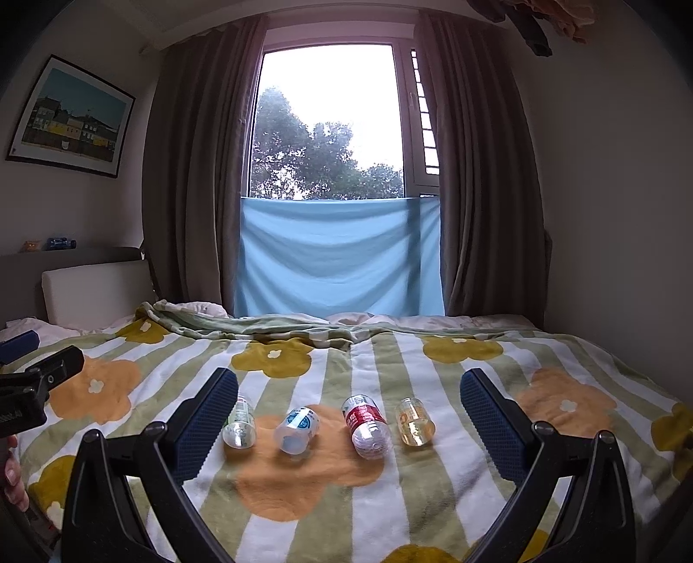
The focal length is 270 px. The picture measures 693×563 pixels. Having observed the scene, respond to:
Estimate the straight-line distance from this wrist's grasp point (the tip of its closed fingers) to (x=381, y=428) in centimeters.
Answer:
30.6

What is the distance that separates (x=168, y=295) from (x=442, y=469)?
1.355m

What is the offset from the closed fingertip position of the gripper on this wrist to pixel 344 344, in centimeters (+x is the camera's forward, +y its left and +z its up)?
(69.7, 0.6, -11.6)

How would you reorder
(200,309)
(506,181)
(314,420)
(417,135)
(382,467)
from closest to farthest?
(382,467), (314,420), (200,309), (506,181), (417,135)

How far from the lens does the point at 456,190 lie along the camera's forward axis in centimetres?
110.3

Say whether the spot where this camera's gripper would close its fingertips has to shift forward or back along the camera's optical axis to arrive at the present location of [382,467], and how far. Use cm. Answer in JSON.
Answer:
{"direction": "forward", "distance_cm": 21.8}

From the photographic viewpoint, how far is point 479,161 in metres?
1.030

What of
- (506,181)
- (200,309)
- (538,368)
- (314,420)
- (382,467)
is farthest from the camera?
(506,181)

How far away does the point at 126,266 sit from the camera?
931 millimetres

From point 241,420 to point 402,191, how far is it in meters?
1.294

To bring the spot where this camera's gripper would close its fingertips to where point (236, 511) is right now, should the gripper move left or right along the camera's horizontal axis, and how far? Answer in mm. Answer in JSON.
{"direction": "left", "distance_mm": 149}

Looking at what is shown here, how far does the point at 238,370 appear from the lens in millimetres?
661

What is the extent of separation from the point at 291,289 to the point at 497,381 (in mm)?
1049

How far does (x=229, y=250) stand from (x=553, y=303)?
1.604 meters

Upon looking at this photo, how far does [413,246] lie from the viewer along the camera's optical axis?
1.318 meters

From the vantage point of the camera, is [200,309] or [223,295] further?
[223,295]

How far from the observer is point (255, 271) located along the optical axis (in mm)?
1326

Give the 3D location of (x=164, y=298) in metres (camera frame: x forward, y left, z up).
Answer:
(1.132, 0.930, -0.010)

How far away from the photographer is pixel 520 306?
3.786ft

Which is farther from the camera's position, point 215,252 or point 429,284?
point 429,284

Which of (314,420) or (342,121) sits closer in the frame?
(314,420)

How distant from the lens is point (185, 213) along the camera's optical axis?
3.506ft

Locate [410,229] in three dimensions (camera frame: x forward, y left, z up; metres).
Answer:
(1.302, -0.324, 0.340)

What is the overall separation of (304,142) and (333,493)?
1.490 meters

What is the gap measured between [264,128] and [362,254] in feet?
3.038

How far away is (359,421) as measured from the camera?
1.296 ft

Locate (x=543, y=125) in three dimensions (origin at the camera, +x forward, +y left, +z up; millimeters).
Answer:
(855, -996, 865)
